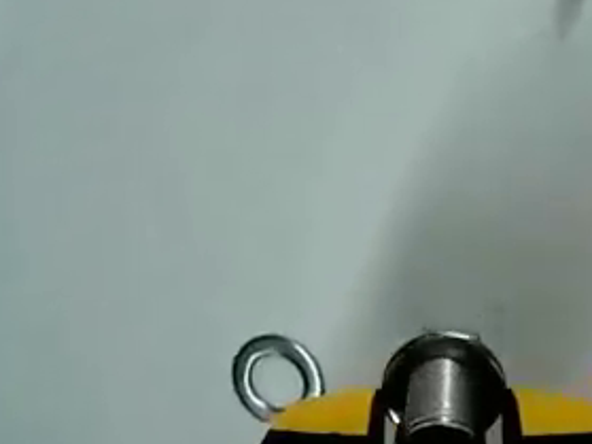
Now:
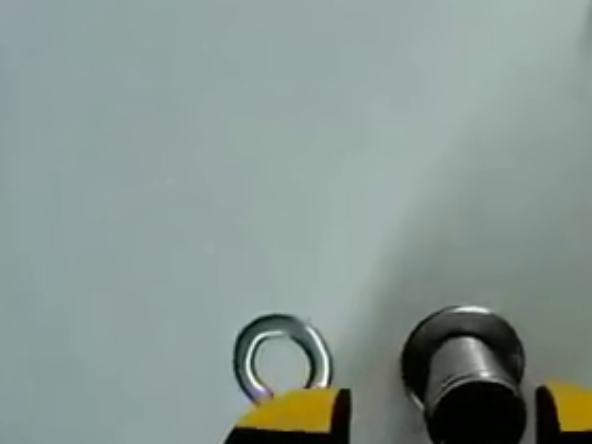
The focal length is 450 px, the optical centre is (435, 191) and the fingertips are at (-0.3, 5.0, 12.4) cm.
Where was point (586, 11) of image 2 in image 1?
out of view
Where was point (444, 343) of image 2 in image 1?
[422, 365]
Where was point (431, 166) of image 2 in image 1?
[405, 176]
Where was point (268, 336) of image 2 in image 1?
[262, 355]
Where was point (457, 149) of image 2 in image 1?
[429, 156]
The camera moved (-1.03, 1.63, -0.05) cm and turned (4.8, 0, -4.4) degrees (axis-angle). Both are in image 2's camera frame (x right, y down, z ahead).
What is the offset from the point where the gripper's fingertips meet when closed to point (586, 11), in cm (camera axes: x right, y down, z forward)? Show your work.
In image 1: out of view, so can't triangulate
Depth by eye ≈ 16.8 cm
Right of the camera ≈ 6.2 cm
Down from the camera ≈ -7.4 cm
From the fingertips = (right, down, depth) - fingertips = (6.2, -7.4, 16.8) - (-0.3, 5.0, 12.4) = (6.5, -12.4, 4.4) cm
Would closing now pinch that exact spot? no
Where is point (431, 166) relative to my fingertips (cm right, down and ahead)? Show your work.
In image 1: (405, 176)
Lens distortion: small
Without the rotation = (405, 176) rotated by (-4.8, 0, 4.4) degrees = (405, 211)
Shift in y = 211 - 166 = 45 px
Pixels from centre = 211 - 191 = 20 px
Depth = (focal length · move down - pixels from centre · move ahead) / shift = (450 · 1.63 - 20 · (-0.05)) / 45 = (733.5 - (-1)) / 45 = 734.5 / 45 = 16.3 cm
Right of the camera = (x - centre x) · depth / focal length = (431 - 435) · 16.3 / 450 = -0.1 cm
Down from the camera = (y - centre y) · depth / focal length = (166 - 191) · 16.3 / 450 = -0.9 cm
From the fingertips = (right, down, depth) - fingertips = (-0.1, -0.9, 16.3) - (-0.3, 5.0, 12.4) = (0.2, -5.9, 3.9) cm
Would closing now pinch that exact spot? no
